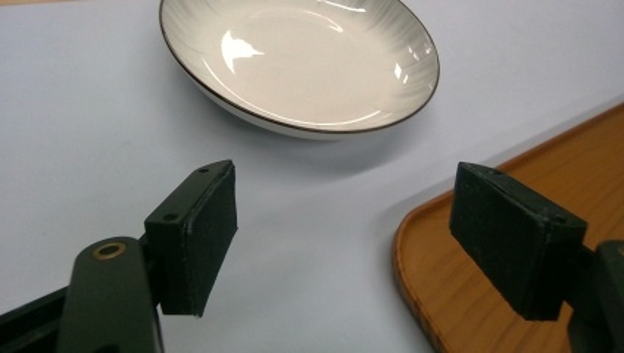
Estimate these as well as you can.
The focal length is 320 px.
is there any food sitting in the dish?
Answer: no, the dish is empty.
How far away from the viewer does pixel (53,194) sit in mm?
Answer: 147
Which of these two is further from the camera: pixel (169,283), the dish @ (299,62)?
Answer: dish @ (299,62)
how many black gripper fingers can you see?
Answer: two fingers
Depth ordering question: pixel (426,175) in front of pixel (378,36) relative to the camera?
Answer: yes
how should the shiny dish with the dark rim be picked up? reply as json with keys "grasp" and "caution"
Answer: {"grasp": "pinch the rim gently from one side", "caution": "it may be breakable, so use light force and keep it level"}
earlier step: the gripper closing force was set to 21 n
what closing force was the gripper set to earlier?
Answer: 21 n
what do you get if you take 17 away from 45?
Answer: 45 minus 17 is 28.
between pixel (493,133) and pixel (3,149) which is further from camera
Answer: pixel (493,133)
